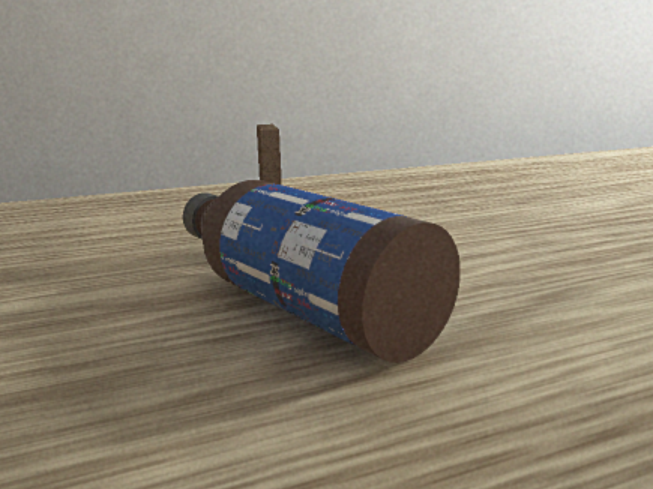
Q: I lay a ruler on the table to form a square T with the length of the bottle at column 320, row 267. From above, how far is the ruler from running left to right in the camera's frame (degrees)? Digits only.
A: 40
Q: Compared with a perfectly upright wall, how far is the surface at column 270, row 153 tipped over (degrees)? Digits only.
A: 1
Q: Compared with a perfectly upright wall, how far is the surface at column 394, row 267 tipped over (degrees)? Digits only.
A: 0
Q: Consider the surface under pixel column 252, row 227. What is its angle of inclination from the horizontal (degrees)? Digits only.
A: 56
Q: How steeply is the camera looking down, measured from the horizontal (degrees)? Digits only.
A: 18
